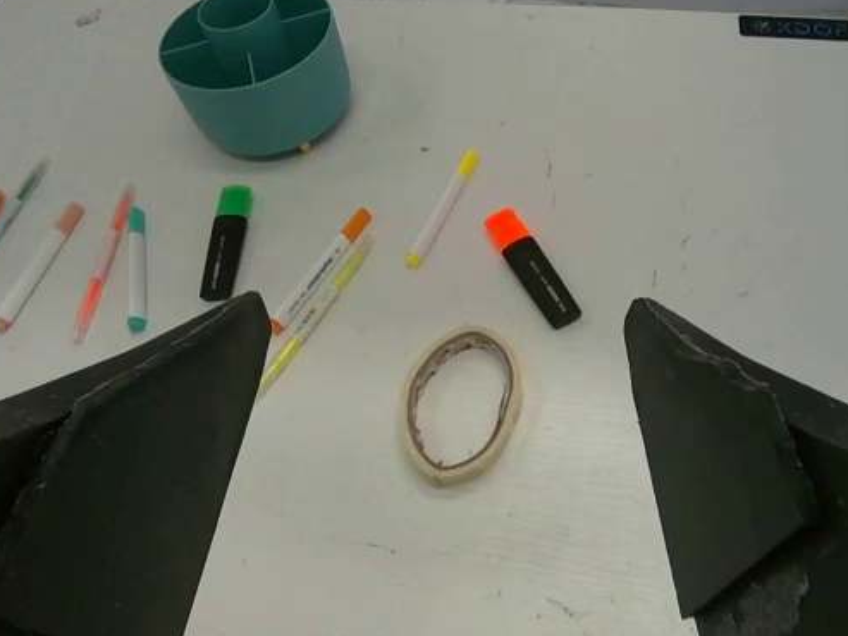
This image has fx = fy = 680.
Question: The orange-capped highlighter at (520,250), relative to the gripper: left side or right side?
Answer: right

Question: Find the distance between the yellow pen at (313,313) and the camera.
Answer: 49.6cm

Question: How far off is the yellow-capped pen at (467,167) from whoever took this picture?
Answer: 57.2cm

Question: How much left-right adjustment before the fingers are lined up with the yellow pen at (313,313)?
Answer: 11.3cm left

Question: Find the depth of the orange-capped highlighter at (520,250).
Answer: 50.2cm

